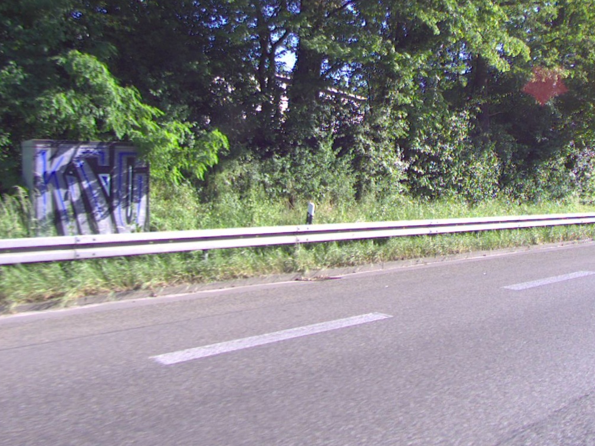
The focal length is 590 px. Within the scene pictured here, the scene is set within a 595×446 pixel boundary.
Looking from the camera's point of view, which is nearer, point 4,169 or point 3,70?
point 4,169

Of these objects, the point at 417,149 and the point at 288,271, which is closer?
the point at 288,271

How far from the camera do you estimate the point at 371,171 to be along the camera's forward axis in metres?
17.4

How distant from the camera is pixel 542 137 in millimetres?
23853

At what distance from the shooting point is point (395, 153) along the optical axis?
20.2m

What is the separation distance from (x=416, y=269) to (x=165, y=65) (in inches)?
310

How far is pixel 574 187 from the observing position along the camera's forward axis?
24865 millimetres

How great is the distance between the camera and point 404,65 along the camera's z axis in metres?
15.0

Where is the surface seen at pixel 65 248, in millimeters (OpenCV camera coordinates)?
(-3116, 327, 7830)

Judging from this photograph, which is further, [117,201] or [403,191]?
[403,191]

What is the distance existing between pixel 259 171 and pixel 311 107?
2.41m

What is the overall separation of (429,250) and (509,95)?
15.8m

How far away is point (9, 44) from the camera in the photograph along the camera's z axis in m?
12.4

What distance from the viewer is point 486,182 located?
20.5 m

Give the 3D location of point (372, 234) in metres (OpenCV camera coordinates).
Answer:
(1.50, 0.21, 11.84)

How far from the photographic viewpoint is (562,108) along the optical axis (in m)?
22.6

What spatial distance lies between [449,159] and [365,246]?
31.2ft

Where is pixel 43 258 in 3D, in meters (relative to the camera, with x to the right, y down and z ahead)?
(-3.30, 0.45, 7.58)

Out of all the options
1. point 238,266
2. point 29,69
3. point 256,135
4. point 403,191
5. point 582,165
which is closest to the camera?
point 238,266

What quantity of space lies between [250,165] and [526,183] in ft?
41.1

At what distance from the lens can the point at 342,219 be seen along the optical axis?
13.4m

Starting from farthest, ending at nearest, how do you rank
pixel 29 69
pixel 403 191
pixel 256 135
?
pixel 403 191 → pixel 256 135 → pixel 29 69

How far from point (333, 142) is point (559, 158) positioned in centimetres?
1198
